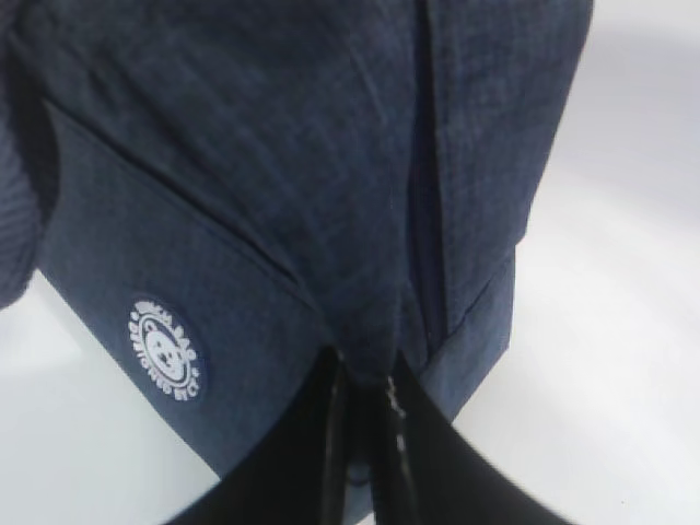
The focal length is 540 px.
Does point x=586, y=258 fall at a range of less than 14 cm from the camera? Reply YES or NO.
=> NO
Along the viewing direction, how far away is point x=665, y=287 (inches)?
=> 10.7 in
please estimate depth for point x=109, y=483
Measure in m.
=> 0.234 m
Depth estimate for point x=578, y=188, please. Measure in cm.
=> 30.0 cm
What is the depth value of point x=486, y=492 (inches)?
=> 2.6 in
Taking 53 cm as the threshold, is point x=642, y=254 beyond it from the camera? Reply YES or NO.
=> NO
